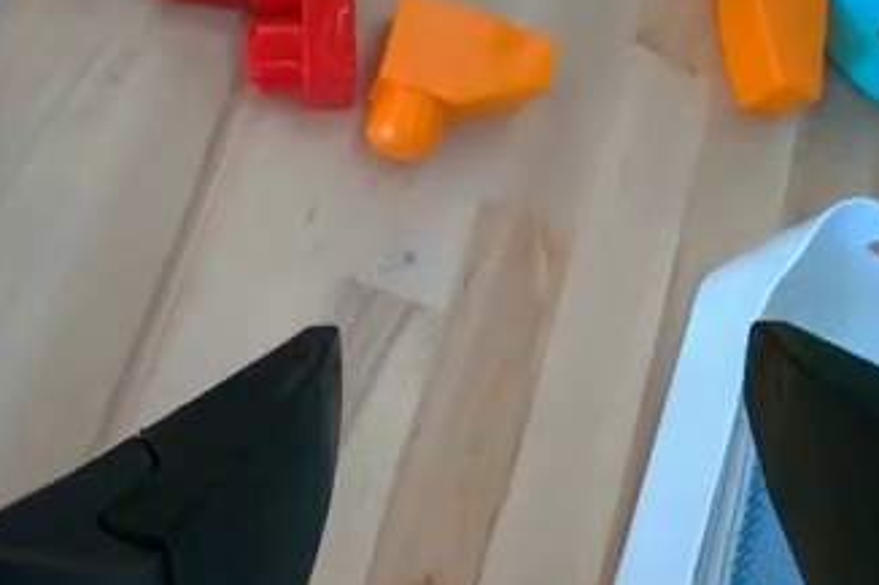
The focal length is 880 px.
Looking at this frame, should the TCP go left to align with the orange block located at <457, 68>? yes
Forward distance along the tool axis, fingertips to the orange block located at <457, 68>? Give it in centimetres. The orange block located at <457, 68> is 22.0 cm ahead.
